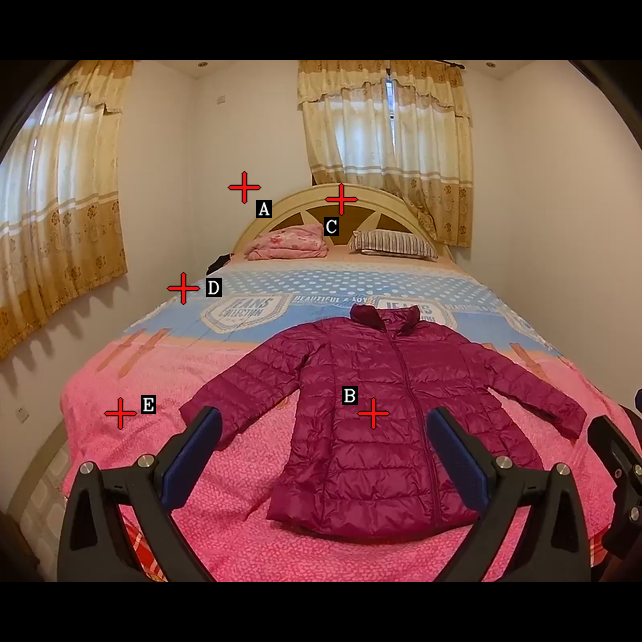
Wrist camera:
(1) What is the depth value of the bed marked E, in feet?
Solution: 1.2ft.
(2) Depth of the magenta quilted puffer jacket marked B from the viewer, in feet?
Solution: Maybe 1.3ft.
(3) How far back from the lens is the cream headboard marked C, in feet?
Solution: Approximately 5.8ft.
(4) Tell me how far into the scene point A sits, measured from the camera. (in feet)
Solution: 6.0ft, roughly.
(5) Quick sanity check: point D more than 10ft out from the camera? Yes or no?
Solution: no
